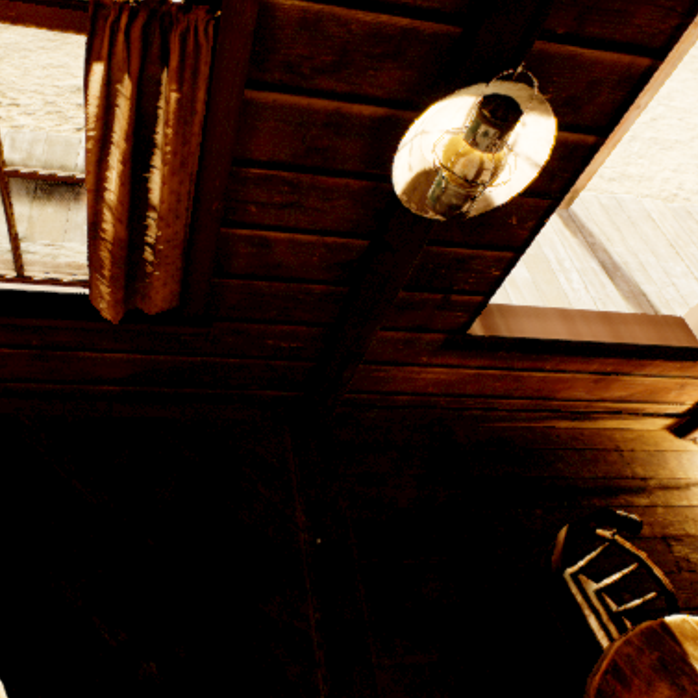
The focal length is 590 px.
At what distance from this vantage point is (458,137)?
1686mm

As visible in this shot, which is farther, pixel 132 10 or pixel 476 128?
pixel 476 128

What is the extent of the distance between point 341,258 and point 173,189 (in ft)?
2.28

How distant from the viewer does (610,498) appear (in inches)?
135

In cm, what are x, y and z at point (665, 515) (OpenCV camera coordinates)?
(165, 89, 349)

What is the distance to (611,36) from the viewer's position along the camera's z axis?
1768 millimetres

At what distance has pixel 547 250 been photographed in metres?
4.73

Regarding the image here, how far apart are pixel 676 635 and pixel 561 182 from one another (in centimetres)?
154

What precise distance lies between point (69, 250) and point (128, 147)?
138 cm

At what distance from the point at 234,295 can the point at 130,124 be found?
84cm

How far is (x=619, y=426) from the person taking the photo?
3.78 meters

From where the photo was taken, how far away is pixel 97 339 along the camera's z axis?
7.58 feet

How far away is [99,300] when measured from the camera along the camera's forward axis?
213 centimetres

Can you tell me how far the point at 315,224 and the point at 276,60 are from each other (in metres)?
0.61

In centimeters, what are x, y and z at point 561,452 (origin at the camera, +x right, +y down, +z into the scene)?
(115, 58, 354)

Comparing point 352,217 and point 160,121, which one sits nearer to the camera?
point 160,121

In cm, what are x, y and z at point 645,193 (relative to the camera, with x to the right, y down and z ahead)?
(295, -160, 666)

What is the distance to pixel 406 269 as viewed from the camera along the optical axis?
7.30 ft

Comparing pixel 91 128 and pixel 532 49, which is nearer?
pixel 91 128

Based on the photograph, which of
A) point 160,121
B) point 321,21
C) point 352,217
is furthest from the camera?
point 352,217

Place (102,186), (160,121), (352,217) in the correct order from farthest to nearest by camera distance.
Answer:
1. (352,217)
2. (102,186)
3. (160,121)

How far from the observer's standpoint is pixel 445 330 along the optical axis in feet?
8.97

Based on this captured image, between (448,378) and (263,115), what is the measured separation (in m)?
1.74
